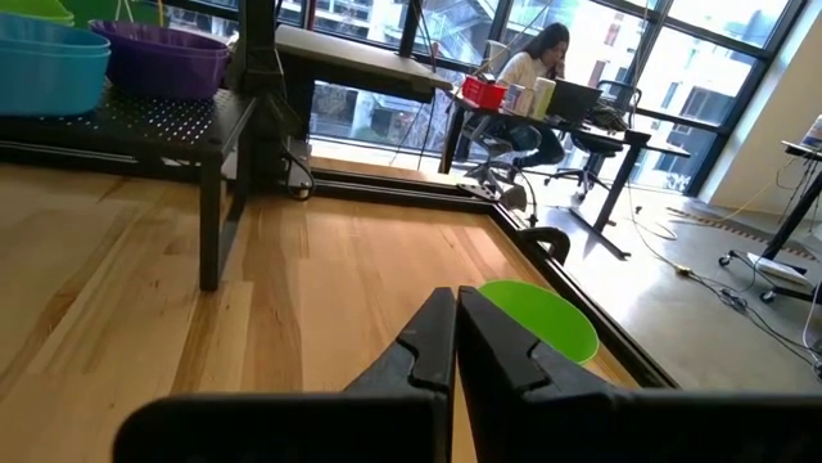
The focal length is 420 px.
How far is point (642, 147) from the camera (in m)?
2.895
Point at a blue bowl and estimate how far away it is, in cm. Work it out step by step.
Location: (49, 82)
Edge pixels: (55, 54), (55, 115)
Span in pixels = 115 - 54 = 61 px
Actual span ~ 4.2 cm
Depth = focal length * actual span / span in pixels = 420 * 4.2 / 61 = 28.9 cm
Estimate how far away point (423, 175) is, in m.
0.793
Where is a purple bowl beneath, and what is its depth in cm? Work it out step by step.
Location: (152, 72)
Edge pixels: (163, 96), (169, 53)
Span in pixels = sqrt((169 - 163)**2 + (96 - 53)**2) = 43 px
Actual span ~ 4.1 cm
Depth = focal length * actual span / span in pixels = 420 * 4.1 / 43 = 40.0 cm
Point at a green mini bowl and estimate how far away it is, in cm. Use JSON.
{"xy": [543, 313], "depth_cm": 42.8}
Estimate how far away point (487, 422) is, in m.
0.074
